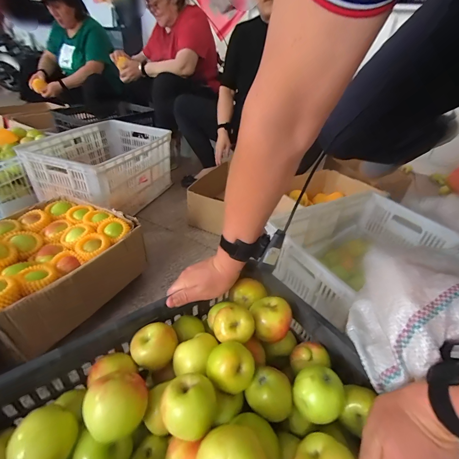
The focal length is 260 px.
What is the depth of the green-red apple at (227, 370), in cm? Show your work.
Edges: (232, 340), (232, 394)
Real size ≈ 6.8 cm
Apparent size = 394 - 340 = 54 px
Depth = focal length · real size / apparent size = 260 · 6.8 / 54 = 32.7 cm
